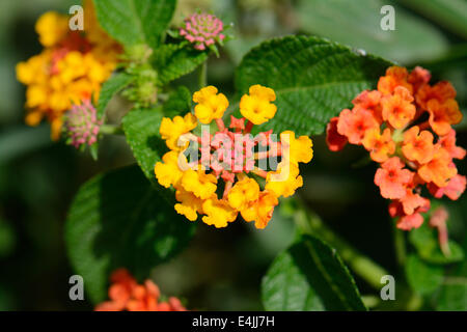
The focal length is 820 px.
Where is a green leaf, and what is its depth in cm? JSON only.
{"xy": [308, 80], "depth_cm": 17.6}
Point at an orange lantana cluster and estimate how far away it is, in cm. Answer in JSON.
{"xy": [136, 296], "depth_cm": 19.1}
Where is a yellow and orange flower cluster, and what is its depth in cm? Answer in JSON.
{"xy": [229, 160], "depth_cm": 15.7}
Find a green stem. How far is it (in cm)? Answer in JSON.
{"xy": [340, 246], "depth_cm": 20.3}
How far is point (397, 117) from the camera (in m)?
0.163
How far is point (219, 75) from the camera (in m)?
0.247
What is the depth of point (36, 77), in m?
0.196
